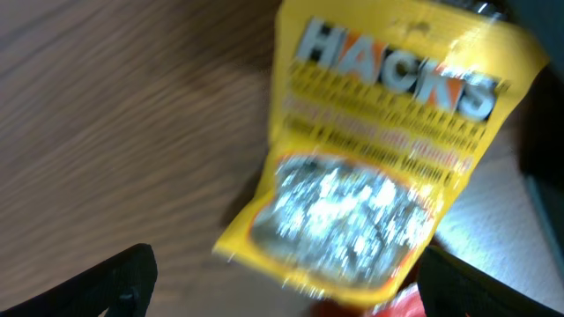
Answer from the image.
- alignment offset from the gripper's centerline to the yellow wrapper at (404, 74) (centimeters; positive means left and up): (-5.1, 5.2)
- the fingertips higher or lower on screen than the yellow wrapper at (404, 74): lower
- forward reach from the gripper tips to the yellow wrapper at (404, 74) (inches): 2.0
